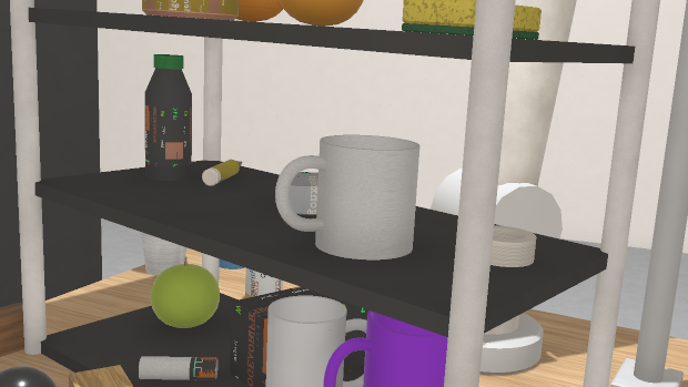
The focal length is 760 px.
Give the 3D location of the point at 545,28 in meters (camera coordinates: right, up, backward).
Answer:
(0.201, 0.165, -0.753)

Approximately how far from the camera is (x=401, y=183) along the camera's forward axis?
56.1 cm

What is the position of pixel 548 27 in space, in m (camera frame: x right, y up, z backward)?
(0.204, 0.166, -0.753)

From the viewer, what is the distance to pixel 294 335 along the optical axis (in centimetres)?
62.0

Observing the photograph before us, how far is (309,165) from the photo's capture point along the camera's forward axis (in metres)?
0.56

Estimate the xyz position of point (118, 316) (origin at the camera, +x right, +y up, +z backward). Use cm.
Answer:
(-25.3, -13.9, -87.5)

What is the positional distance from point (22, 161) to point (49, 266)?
0.52 m

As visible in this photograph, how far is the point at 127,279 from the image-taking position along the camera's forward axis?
103.7 centimetres

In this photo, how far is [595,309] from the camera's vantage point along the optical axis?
0.63 m

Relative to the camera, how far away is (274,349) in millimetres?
634

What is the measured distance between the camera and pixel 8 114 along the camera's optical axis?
1.13 m

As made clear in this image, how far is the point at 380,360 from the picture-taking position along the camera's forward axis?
59.8 cm

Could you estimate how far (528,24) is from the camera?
0.59 m

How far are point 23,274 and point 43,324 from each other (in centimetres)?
5.8
